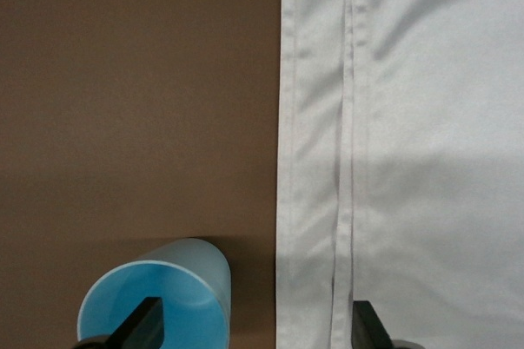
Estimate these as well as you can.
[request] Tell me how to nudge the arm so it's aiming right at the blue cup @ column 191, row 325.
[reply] left 51 millimeters, down 39 millimeters
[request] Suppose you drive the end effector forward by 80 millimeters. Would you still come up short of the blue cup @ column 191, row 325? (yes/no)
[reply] no
